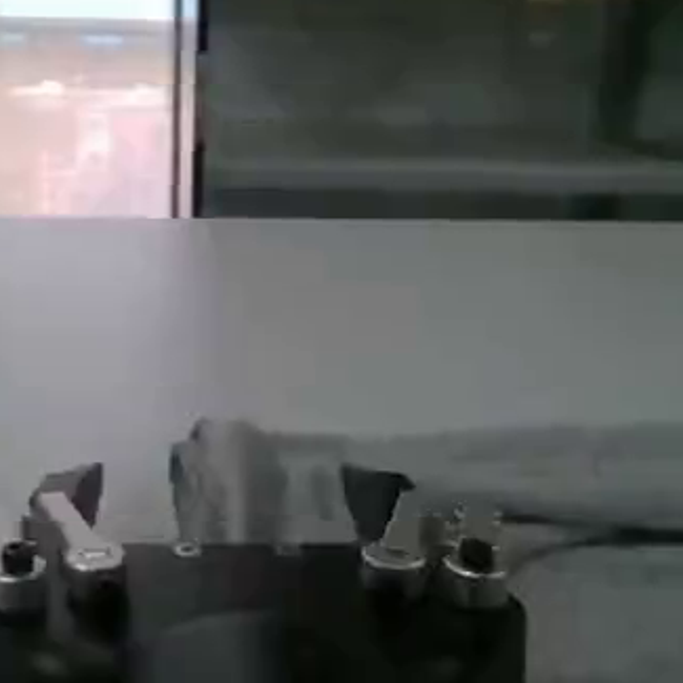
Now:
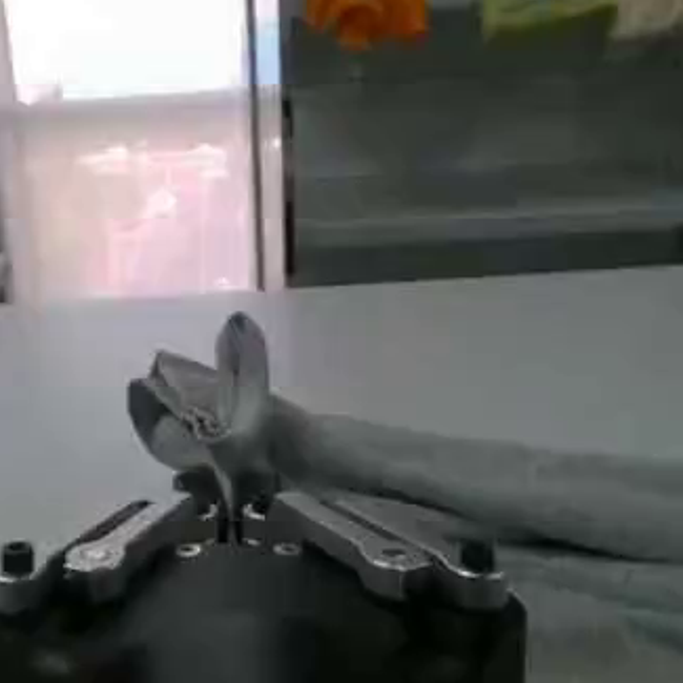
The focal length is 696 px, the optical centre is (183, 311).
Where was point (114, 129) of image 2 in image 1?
[31, 50]
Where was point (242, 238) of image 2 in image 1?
[159, 175]
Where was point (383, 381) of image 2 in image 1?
[247, 309]
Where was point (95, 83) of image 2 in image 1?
out of view
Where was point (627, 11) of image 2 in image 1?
out of view
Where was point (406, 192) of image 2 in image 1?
[322, 138]
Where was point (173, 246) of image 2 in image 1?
[88, 179]
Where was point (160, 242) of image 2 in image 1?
[75, 174]
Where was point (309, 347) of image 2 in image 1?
[181, 273]
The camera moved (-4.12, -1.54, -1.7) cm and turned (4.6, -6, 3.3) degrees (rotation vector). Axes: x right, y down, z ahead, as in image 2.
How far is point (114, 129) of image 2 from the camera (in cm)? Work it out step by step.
In image 1: (31, 50)
Lens distortion: small
Without the rotation = (31, 50) rotated by (-4.6, 6, -3.3) degrees = (96, 123)
Shift in x = 96 - 114 = -18 px
Pixels from centre = 96 - 183 = -87 px
Depth = (focal length * move right - pixels from centre * move ahead) / shift = (696 * (-4.12) - (-87) * (-1.7)) / (-18) = (-2867.52 - 147.9) / (-18) = -3015.42 / (-18) = 167.5 cm
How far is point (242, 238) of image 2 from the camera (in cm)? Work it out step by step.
In image 1: (159, 175)
Lens distortion: small
Without the rotation = (159, 175) rotated by (-4.6, 6, -3.3) degrees = (226, 232)
Shift in x = 226 - 242 = -16 px
Pixels from centre = 226 - 183 = 43 px
Depth = (focal length * move right - pixels from centre * move ahead) / shift = (696 * (-4.12) - 43 * (-1.7)) / (-16) = (-2867.52 - (-73.1)) / (-16) = -2794.42 / (-16) = 174.7 cm
